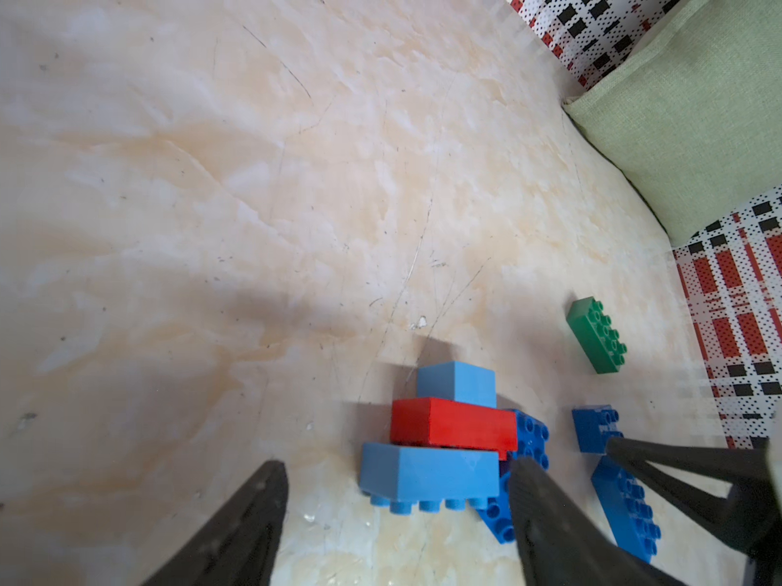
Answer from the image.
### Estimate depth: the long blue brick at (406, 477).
Looks like 13.7 centimeters.

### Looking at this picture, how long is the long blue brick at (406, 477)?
It's about 6.9 centimeters long.

